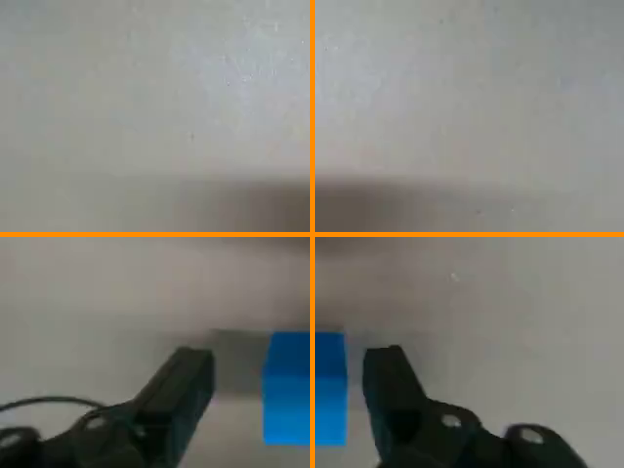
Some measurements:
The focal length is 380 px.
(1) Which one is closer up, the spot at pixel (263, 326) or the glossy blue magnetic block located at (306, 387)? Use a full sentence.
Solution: Out of the spot at pixel (263, 326) and the glossy blue magnetic block located at (306, 387), closest to the camera is the glossy blue magnetic block located at (306, 387).
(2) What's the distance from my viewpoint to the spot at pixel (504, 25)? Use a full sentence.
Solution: Measured from the camera, the spot at pixel (504, 25) is 152 mm away.
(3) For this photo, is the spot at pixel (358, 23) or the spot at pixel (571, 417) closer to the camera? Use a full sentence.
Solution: Of the spot at pixel (358, 23) and the spot at pixel (571, 417), nearest the camera position is the spot at pixel (358, 23).
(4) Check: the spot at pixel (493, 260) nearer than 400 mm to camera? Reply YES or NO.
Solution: YES
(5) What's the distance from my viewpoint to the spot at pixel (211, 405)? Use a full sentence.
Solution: The spot at pixel (211, 405) appears at a camera distance of 195 mm.
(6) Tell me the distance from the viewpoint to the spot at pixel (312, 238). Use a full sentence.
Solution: From the viewpoint of this photo, the spot at pixel (312, 238) is 174 mm away.
